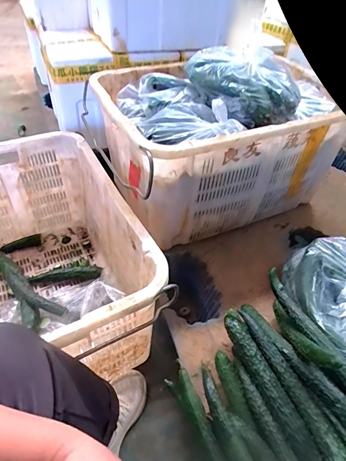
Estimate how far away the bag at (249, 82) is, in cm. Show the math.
Endpoints: (195, 87), (298, 87)
Real span ≈ 27.4 cm
Span in the image = 298 - 195 = 103 px
Focal length ≈ 320 px
Depth = focal length * real span / span in the image = 320 * 27.4 / 103 = 85.1 cm
